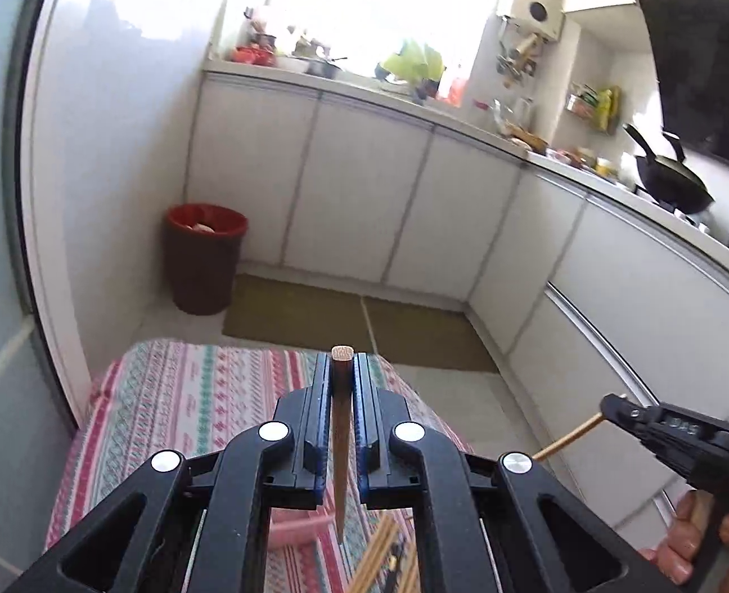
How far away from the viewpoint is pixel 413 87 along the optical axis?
4.506 ft

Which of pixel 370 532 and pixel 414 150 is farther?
pixel 414 150

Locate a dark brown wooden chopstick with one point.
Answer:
(341, 452)

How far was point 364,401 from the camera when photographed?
0.325 ft

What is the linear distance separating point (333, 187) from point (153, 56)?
2.442 feet

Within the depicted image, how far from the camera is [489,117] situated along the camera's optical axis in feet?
4.836

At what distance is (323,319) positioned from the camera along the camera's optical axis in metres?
1.232

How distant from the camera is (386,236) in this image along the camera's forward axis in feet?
4.217

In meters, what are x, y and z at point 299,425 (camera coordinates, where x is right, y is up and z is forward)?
(-0.017, -0.035, 0.089)

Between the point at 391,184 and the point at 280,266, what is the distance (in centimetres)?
51.2

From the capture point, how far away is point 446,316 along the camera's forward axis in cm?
149.6

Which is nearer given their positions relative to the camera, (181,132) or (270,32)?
(181,132)

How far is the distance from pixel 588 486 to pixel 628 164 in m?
1.323

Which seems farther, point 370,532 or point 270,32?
point 270,32

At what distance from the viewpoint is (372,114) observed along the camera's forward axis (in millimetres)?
1038

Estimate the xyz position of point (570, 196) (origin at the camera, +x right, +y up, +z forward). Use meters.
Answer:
(0.670, 0.311, 0.948)

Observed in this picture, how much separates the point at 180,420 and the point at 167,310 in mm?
686

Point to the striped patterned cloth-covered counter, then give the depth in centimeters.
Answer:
(186, 408), 45.6 centimeters

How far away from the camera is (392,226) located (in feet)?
4.153
